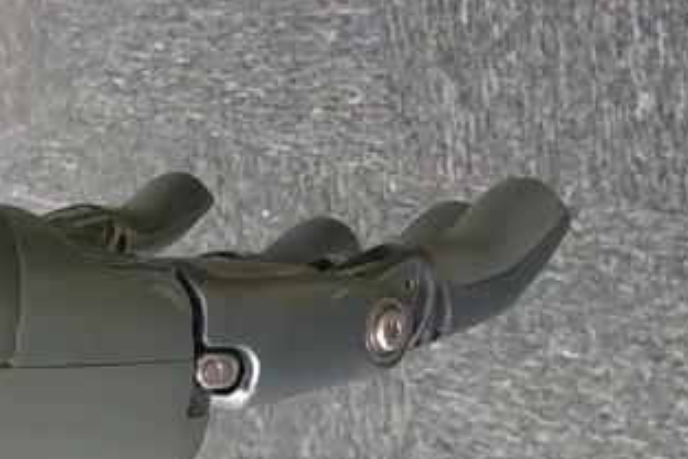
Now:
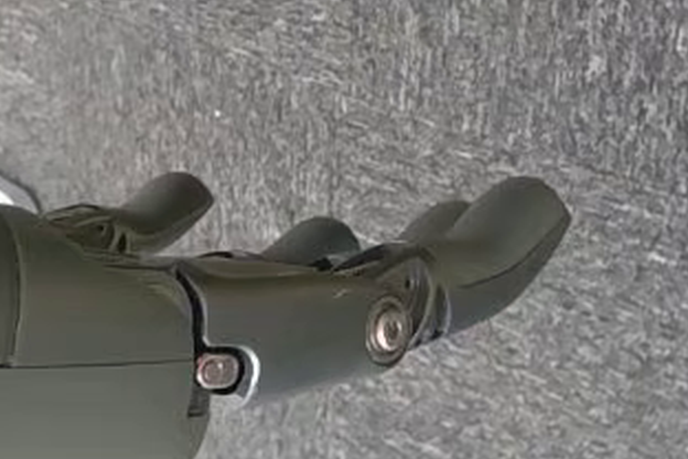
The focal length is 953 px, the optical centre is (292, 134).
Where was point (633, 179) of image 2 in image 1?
out of view
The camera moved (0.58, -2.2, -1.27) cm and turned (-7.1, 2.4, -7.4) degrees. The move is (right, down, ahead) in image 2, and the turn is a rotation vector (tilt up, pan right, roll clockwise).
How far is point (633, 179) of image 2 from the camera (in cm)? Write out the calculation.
Match in image 1: out of view, so can't triangulate
Depth by eye ≈ 59.9 cm
